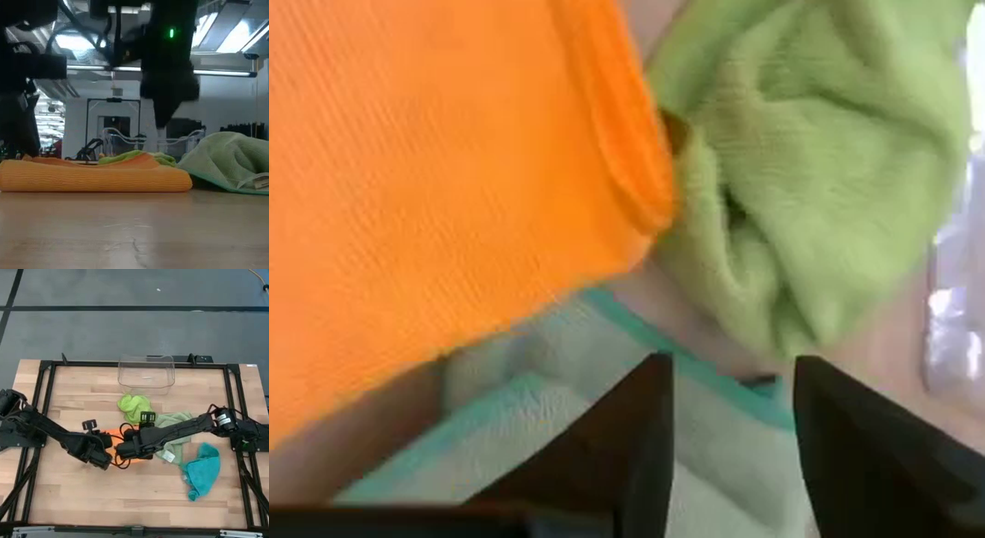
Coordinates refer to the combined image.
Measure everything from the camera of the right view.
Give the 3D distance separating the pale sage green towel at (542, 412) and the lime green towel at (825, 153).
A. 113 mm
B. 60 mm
A

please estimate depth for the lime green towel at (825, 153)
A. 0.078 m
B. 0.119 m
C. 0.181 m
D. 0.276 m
C

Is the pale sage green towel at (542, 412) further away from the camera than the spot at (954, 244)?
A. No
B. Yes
A

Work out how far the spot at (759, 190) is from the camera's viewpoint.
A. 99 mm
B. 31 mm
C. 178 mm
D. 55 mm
C

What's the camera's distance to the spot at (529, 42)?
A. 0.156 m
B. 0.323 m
A

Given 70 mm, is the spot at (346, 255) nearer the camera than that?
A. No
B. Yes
A

